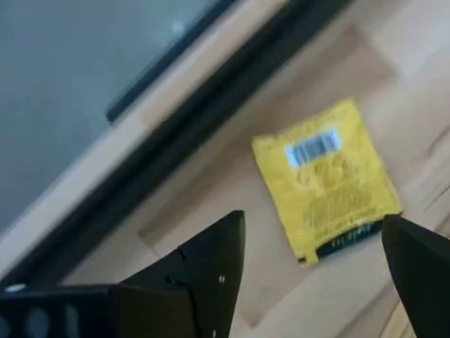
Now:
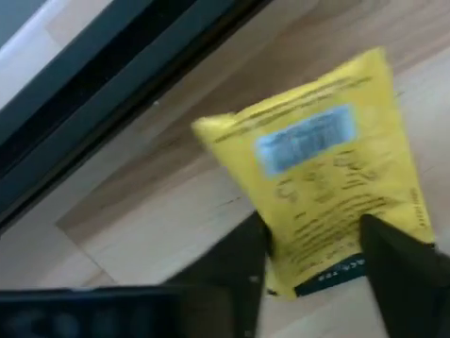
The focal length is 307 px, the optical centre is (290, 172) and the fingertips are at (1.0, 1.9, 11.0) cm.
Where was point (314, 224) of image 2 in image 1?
[325, 203]
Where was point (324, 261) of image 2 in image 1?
[334, 230]
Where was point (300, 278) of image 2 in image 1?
[317, 243]
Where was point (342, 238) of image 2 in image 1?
[345, 214]
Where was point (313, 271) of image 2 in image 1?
[325, 238]
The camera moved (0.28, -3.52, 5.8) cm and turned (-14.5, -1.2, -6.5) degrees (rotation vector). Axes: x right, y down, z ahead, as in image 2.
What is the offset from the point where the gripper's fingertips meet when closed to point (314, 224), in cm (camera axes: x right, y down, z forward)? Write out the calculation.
In image 1: (325, 203)
Lens distortion: small
Corrected for the turn = (325, 203) rotated by (14.5, 1.2, 6.5) degrees = (332, 129)
Shift in y = 129 - 224 = -95 px
Pixels from centre = 129 - 172 = -43 px
Depth = (focal length · move down - pixels from centre · move ahead) / shift = (307 · (-3.52) - (-43) · 5.8) / (-95) = (-1080.64 - (-249.4)) / (-95) = -831.24 / (-95) = 8.7 cm
Right of the camera = (x - centre x) · depth / focal length = (314 - 290) · 8.7 / 307 = 0.7 cm
Down from the camera = (y - centre y) · depth / focal length = (224 - 172) · 8.7 / 307 = 1.5 cm
Offset = (right, down, depth) - fingertips = (0.7, 1.5, 8.7) - (1.0, 1.9, 11.0) = (-0.3, -0.4, -2.3) cm
Would the fingertips close on that exact spot? maybe
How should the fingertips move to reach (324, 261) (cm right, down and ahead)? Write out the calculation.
In image 1: (334, 230)
Lens distortion: small
Corrected for the turn = (334, 230) rotated by (14.5, 1.2, 6.5) degrees = (337, 157)
Shift in y = 157 - 261 = -104 px
Pixels from centre = 157 - 172 = -15 px
Depth = (focal length · move down - pixels from centre · move ahead) / shift = (307 · (-3.52) - (-15) · 5.8) / (-104) = (-1080.64 - (-87)) / (-104) = -993.64 / (-104) = 9.6 cm
Right of the camera = (x - centre x) · depth / focal length = (324 - 290) · 9.6 / 307 = 1.1 cm
Down from the camera = (y - centre y) · depth / focal length = (261 - 172) · 9.6 / 307 = 2.8 cm
Offset = (right, down, depth) - fingertips = (1.1, 2.8, 9.6) - (1.0, 1.9, 11.0) = (0.1, 0.9, -1.4) cm
Would the fingertips close on that exact spot? yes
